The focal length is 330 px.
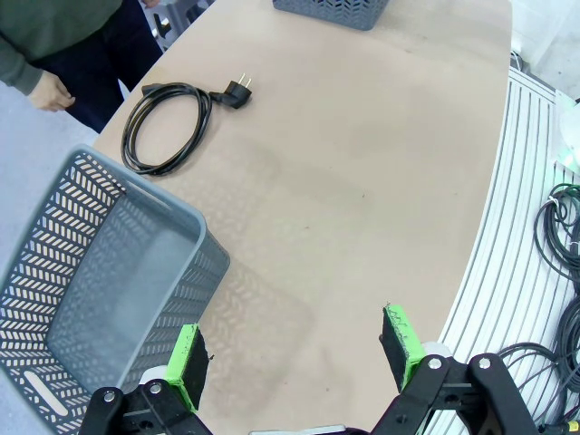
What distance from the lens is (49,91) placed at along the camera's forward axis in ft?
1.923

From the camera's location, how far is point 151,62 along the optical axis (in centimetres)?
89.2

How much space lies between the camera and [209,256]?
12.61 inches

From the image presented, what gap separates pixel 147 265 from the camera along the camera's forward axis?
40.8 cm

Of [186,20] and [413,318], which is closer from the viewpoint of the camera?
[413,318]

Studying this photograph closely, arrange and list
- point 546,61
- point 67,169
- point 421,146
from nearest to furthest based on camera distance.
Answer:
point 67,169, point 421,146, point 546,61

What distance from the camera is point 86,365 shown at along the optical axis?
0.371 metres

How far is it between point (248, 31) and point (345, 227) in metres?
0.399

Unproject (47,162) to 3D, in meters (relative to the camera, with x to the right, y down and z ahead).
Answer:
(-1.397, -0.344, 1.515)

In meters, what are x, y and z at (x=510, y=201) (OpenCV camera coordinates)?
(0.434, -0.040, 0.542)

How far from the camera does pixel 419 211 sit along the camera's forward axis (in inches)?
15.86

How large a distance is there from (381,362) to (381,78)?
0.410m

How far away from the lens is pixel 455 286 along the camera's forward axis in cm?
37.1

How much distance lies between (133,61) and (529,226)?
3.613 feet

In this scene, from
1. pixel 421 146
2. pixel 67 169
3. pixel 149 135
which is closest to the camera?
pixel 67 169

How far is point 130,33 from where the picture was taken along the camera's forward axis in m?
0.733

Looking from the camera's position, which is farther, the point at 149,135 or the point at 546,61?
the point at 546,61

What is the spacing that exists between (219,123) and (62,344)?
413 mm

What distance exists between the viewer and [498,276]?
0.507 meters

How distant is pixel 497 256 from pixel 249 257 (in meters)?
0.447

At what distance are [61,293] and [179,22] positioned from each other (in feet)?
4.919

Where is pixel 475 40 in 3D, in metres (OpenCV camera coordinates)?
(0.355, -0.347, 0.487)

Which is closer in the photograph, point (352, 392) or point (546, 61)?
point (352, 392)
